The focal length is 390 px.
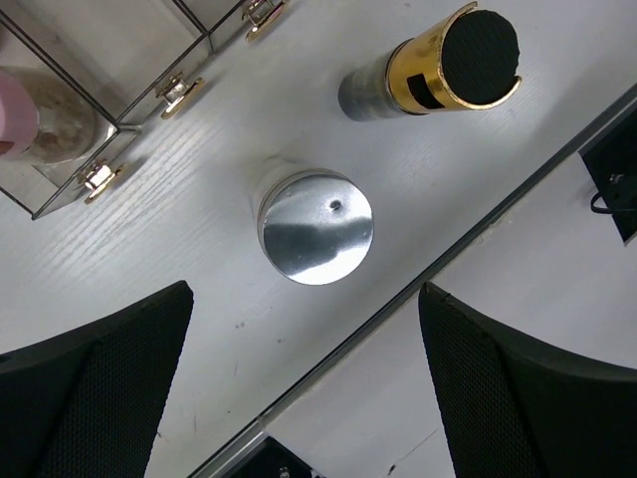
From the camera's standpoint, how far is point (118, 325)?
99mm

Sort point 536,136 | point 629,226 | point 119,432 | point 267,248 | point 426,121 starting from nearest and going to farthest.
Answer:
point 119,432 → point 267,248 → point 426,121 → point 536,136 → point 629,226

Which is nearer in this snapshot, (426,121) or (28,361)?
(28,361)

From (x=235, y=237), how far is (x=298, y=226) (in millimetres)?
160

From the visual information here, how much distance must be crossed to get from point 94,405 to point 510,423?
8.8cm

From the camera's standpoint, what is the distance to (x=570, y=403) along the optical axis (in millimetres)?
57

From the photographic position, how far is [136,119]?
10.97 inches

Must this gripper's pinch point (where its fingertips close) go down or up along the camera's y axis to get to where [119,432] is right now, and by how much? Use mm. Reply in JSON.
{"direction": "down", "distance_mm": 31}

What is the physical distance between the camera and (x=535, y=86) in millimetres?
355

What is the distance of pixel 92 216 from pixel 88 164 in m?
0.08

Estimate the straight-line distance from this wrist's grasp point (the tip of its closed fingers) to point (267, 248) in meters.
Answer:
0.04

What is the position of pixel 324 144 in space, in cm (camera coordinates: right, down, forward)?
(0.5, -8.2, 33.0)

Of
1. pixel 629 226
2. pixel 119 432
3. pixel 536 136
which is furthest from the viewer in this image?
pixel 629 226

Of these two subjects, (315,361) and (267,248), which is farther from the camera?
(315,361)

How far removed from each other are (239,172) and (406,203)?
0.15m

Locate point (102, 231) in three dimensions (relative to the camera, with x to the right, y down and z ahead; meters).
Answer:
(-0.174, -0.009, 0.312)

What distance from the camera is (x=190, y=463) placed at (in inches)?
15.07

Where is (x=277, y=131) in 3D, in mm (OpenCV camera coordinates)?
(-34, -90, 320)

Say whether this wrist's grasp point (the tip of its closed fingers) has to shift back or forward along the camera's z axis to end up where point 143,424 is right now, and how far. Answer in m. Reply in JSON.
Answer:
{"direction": "back", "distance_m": 0.041}

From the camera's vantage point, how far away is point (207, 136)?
0.31 meters

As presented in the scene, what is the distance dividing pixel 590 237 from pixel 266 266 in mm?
337

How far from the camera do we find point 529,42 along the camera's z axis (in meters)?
0.34

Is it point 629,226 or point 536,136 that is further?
point 629,226

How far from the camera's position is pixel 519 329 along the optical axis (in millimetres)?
415

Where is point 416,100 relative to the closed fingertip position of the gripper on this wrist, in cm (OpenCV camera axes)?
(5.6, -8.9, 4.8)

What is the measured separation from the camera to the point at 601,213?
0.39m

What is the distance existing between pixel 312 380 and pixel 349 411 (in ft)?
0.18
